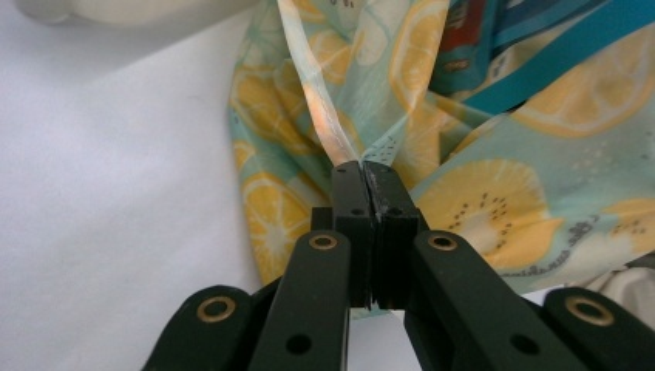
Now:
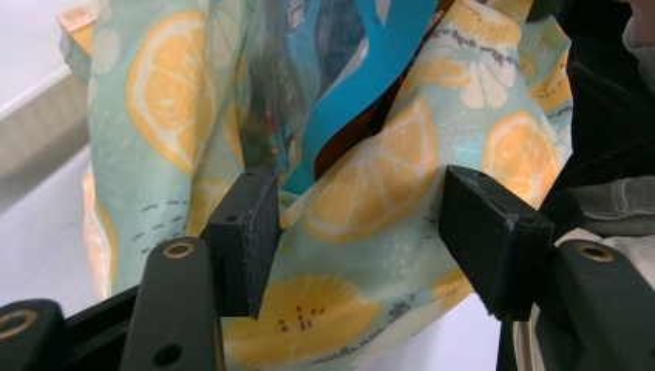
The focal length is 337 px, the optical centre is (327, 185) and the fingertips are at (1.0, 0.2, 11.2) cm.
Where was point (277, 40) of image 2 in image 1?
out of view
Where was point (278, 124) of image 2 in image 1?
[488, 33]
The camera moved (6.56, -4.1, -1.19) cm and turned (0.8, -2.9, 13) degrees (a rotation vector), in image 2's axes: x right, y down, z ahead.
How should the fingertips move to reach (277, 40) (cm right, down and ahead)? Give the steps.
Match in image 1: out of view, so can't triangulate
Depth ≈ 11.5 cm
Right of the camera = (x - centre x) * depth / focal length = (277 - 327) * 11.5 / 337 = -1.7 cm
Down from the camera = (y - centre y) * depth / focal length = (40 - 185) * 11.5 / 337 = -4.9 cm
From the fingertips = (right, down, depth) - fingertips = (-1.7, -4.9, 11.5) - (1.0, 0.2, 11.2) = (-2.7, -5.1, 0.3) cm
Between the fingers? no
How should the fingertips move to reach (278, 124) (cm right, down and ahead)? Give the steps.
Match in image 1: (488, 33)
Lens distortion: small
Corrected for the turn = (488, 33) rotated by (-0.8, 2.9, -13) degrees = (469, 0)
Shift in x = 469 - 278 = 191 px
Pixels from centre = 469 - 327 = 142 px
Depth = (focal length * move right - pixels from centre * move ahead) / shift = (337 * 6.56 - 142 * (-1.19)) / 191 = (2210.72 - (-168.98)) / 191 = 2379.7 / 191 = 12.5 cm
Right of the camera = (x - centre x) * depth / focal length = (278 - 327) * 12.5 / 337 = -1.8 cm
Down from the camera = (y - centre y) * depth / focal length = (124 - 185) * 12.5 / 337 = -2.3 cm
From the fingertips = (right, down, depth) - fingertips = (-1.8, -2.3, 12.5) - (1.0, 0.2, 11.2) = (-2.8, -2.5, 1.3) cm
Between the fingers? no
